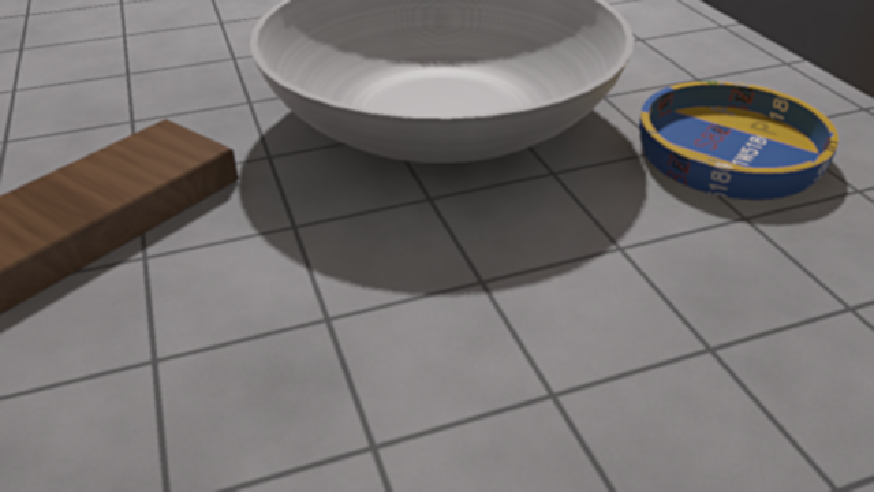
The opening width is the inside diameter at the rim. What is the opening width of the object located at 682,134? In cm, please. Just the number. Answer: 7.4
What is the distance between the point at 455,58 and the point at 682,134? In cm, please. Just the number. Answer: 12.4
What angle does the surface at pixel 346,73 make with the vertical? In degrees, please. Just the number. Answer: 58
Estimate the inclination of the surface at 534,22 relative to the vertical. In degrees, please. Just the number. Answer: 38
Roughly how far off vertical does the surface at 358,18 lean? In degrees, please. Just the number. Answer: 36
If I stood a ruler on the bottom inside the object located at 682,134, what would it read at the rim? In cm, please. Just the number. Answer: 1.1
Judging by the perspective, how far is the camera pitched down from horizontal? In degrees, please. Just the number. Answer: 38
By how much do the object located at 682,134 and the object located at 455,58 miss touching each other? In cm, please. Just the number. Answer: 1.9
